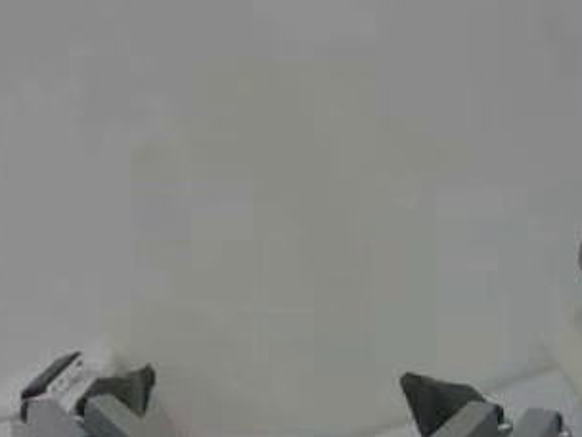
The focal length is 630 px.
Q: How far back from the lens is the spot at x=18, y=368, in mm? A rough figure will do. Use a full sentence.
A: From the viewpoint of this photo, the spot at x=18, y=368 is 737 millimetres away.
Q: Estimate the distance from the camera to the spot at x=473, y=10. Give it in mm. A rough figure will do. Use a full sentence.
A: From the lens, the spot at x=473, y=10 is about 610 millimetres away.
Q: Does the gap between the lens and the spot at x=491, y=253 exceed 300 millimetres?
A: yes
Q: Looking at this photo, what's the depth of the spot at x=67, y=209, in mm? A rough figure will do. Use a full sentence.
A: The z-distance from the camera to the spot at x=67, y=209 is 691 millimetres.
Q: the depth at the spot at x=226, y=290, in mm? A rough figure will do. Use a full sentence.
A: The camera sees the spot at x=226, y=290 at a depth of 694 millimetres.
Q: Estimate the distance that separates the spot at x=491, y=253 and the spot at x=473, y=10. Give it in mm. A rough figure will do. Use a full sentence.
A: The Euclidean distance from the spot at x=491, y=253 to the spot at x=473, y=10 measures 241 millimetres.
